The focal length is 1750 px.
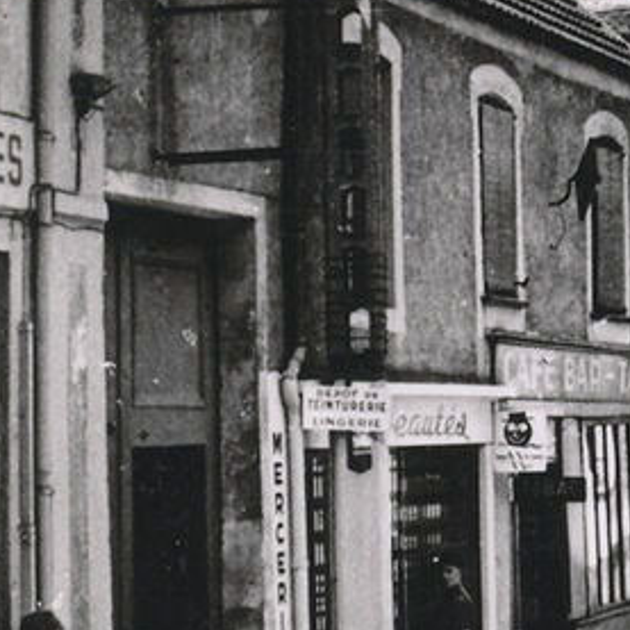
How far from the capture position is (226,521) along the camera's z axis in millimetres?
12467

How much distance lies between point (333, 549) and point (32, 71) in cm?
467

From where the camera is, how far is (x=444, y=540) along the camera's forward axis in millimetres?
15101

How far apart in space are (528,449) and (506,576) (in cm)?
126

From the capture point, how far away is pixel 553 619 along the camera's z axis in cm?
1697

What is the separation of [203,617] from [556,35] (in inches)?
304

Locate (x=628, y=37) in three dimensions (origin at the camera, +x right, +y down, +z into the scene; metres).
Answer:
(4.76, -4.20, 26.66)

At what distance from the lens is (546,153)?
57.4ft

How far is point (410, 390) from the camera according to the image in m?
14.1

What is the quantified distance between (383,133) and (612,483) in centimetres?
628

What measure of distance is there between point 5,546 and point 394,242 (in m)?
5.61

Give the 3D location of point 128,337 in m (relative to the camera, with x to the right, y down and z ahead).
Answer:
(-1.24, 0.16, 11.83)

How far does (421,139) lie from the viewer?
1495 cm

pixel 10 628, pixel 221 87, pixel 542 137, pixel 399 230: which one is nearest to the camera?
pixel 10 628

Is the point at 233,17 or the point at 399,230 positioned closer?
the point at 233,17

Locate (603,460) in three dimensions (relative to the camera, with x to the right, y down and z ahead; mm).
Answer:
(3113, 1560, 18631)

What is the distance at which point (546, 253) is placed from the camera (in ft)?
57.1

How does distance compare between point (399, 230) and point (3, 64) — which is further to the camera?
point (399, 230)

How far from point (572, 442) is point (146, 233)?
6.89 m

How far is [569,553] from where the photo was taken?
17157mm

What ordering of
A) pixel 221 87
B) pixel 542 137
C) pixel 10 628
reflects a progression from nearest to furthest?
pixel 10 628
pixel 221 87
pixel 542 137

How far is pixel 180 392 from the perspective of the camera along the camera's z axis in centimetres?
1226

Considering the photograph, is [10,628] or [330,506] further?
[330,506]
